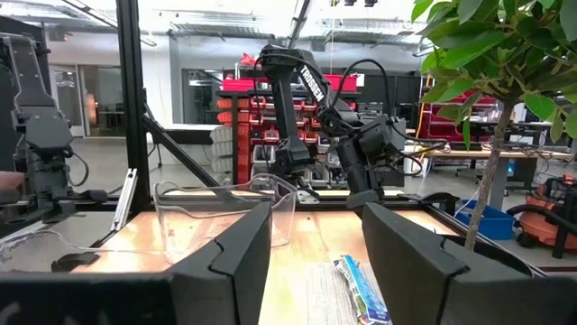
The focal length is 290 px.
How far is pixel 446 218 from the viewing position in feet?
2.39

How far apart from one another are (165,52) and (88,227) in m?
4.79

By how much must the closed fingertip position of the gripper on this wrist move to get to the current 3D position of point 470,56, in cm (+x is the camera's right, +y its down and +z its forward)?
(13.6, -10.5, 12.5)

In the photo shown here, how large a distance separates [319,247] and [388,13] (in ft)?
15.65

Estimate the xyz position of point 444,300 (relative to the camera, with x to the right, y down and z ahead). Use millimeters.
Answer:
(32, 28, 60)

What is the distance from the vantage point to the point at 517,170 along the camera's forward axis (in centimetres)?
331.0

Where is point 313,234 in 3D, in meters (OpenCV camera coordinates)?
(0.051, 0.154, 0.636)

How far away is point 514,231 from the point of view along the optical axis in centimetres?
248.8

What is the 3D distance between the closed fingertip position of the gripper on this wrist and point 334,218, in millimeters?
656

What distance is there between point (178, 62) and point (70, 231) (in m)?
4.72

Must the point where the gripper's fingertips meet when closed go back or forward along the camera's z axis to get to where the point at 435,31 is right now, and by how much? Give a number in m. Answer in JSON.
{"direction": "forward", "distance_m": 0.137}

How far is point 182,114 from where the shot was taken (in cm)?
480.8

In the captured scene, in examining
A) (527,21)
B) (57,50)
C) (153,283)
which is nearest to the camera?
(153,283)

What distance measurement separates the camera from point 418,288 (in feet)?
0.23

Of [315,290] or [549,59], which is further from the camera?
[315,290]

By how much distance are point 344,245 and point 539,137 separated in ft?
11.63

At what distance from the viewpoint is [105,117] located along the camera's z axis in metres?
4.57

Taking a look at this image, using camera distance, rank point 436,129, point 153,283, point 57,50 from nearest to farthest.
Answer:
1. point 153,283
2. point 436,129
3. point 57,50

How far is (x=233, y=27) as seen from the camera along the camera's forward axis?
15.497 ft

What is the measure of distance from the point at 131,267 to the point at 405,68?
499.9 centimetres

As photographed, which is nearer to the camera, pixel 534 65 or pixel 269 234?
pixel 269 234

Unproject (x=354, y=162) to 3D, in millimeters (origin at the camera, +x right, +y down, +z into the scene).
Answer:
(127, -3, 573)

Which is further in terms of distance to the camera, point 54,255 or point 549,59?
point 54,255

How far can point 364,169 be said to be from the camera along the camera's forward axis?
57.3cm

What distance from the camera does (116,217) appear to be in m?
0.62

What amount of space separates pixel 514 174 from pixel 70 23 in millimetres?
6462

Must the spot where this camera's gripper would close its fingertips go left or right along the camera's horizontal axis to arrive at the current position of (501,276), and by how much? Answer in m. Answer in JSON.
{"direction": "right", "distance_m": 0.030}
